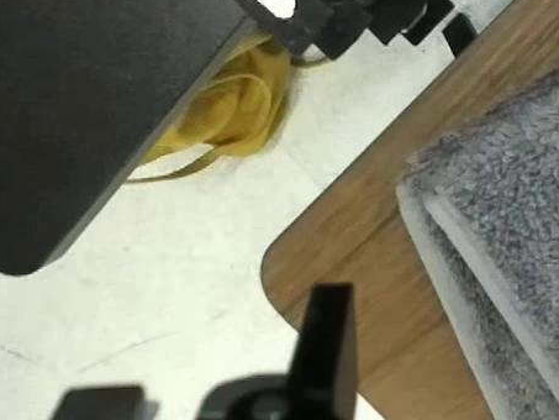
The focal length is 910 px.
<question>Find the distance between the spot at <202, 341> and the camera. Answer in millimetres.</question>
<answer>roughly 1227mm</answer>
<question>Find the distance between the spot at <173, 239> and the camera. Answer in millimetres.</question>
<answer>roughly 1204mm</answer>
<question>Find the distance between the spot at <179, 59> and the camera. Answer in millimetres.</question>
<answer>roughly 313mm</answer>
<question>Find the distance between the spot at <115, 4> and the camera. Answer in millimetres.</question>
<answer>roughly 317mm</answer>
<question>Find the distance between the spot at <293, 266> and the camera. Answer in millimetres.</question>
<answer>roughly 321mm</answer>
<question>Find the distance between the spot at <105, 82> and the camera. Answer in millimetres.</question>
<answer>roughly 326mm</answer>
